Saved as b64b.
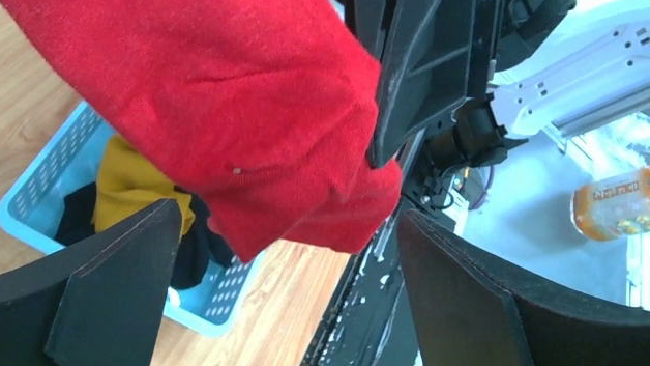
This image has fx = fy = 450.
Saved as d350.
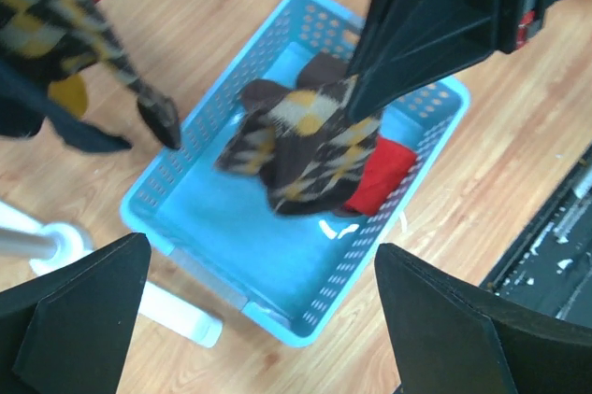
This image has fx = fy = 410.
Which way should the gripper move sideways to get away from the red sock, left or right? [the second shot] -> left
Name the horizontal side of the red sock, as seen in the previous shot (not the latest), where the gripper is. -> right
